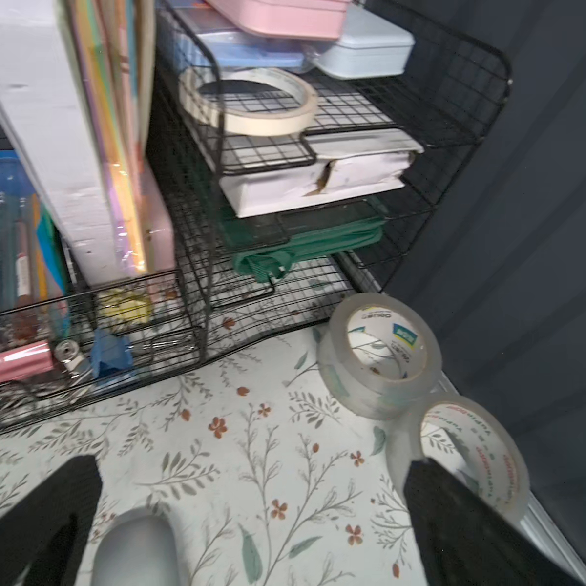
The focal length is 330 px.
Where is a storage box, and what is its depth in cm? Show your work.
Position in the image: (294, 19)
Edges: (229, 20), (344, 20)
Size in the image = 344 - 229 = 115 px
Physical size ≈ 8.3 cm
Distance from the camera = focal length × physical size / size in the image = 330 × 8.3 / 115 = 23.8 cm
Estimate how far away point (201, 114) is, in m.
0.199
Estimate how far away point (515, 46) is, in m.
0.271
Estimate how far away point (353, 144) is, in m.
0.259
